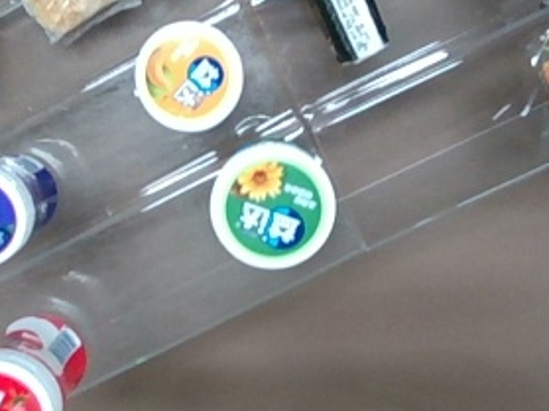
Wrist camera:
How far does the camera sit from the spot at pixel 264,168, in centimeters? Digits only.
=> 32.8
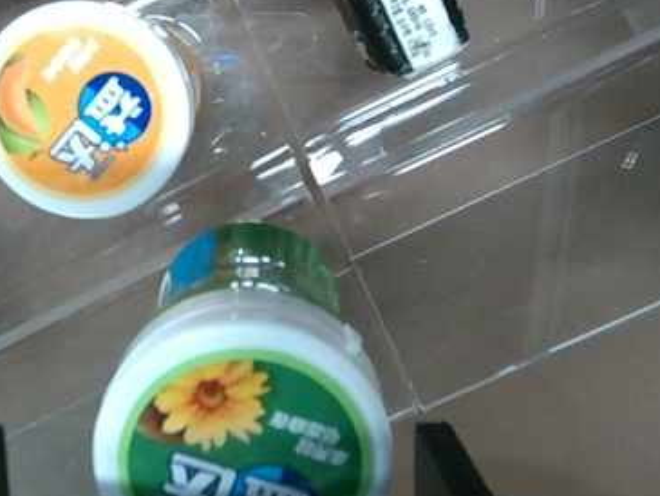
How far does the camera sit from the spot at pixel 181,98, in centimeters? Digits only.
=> 17.0
